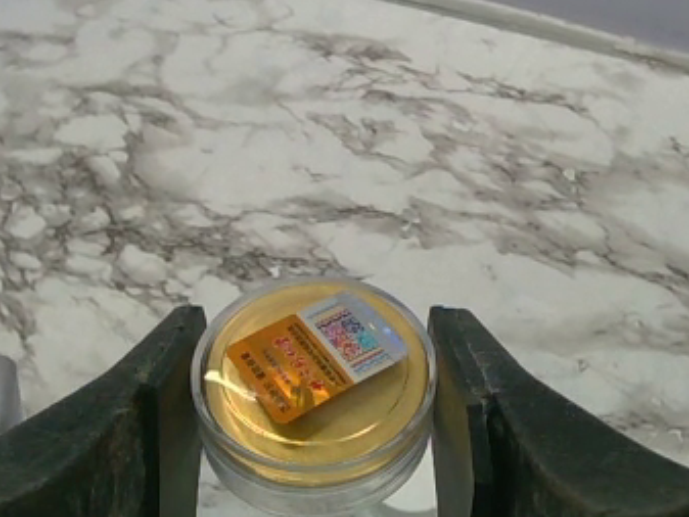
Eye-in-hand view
What is the depth value of the spot at pixel [593, 377]? Round it. Write numbers in words.
=> Forty-two centimetres
What is the depth value of the spot at pixel [522, 242]? Round it. Write numbers in words.
=> Forty-nine centimetres
What is the depth value of the spot at pixel [211, 56]? Round it. Write numbers in words.
=> Sixty-five centimetres
What is the depth value of the spot at pixel [642, 205]? Round it. Write numbers in words.
=> Fifty-one centimetres
What is the depth value of the spot at pixel [651, 278]? Round it. Write numbers in words.
=> Forty-seven centimetres
